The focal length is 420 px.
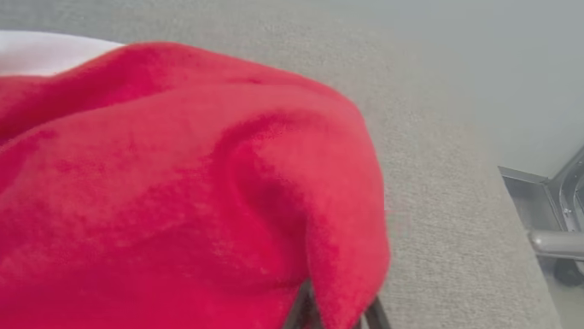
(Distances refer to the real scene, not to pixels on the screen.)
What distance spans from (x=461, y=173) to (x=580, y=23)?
46.6 cm

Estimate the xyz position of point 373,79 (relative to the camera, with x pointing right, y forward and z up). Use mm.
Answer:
(51, 270, 52)

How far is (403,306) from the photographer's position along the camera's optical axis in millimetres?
151

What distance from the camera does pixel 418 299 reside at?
0.156 m

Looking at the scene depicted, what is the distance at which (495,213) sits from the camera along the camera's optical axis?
0.698 feet

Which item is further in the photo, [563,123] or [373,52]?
[563,123]

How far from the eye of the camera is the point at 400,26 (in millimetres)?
574

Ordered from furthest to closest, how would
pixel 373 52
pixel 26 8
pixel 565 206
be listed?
pixel 565 206 > pixel 373 52 > pixel 26 8

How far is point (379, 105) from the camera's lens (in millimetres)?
249

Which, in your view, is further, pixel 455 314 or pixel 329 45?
pixel 329 45

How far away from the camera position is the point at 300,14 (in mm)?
313

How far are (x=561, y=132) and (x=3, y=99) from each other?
74.3cm

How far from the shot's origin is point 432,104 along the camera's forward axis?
10.82 inches

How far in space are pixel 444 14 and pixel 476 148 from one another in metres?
0.365

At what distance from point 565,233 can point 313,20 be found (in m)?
0.549

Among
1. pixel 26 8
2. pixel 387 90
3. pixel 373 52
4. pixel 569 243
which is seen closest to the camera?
pixel 26 8

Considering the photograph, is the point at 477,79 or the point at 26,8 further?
the point at 477,79

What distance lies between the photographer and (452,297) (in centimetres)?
16.1

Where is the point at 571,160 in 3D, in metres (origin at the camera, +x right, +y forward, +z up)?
(0.479, 0.690, 0.009)

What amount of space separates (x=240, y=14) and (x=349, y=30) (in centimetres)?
8.1

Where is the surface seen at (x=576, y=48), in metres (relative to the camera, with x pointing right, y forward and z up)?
(0.390, 0.565, 0.160)

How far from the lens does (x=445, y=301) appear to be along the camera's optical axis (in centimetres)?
15.9

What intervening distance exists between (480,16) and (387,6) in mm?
123
